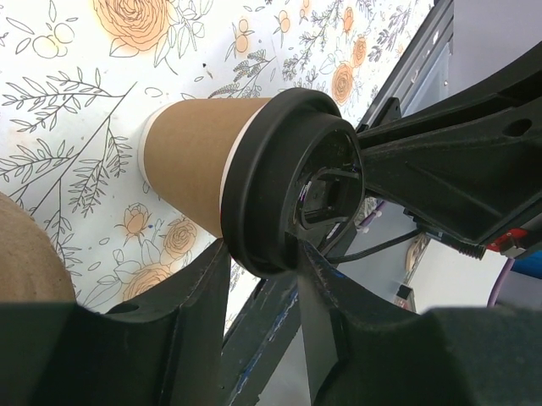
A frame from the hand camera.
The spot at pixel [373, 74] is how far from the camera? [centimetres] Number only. 37.2
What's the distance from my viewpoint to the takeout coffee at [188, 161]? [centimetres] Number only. 14.9
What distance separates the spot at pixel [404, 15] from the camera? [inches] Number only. 15.3
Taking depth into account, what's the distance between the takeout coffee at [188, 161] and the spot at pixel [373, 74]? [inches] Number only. 11.9
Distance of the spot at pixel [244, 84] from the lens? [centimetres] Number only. 23.5
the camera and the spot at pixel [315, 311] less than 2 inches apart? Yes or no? No
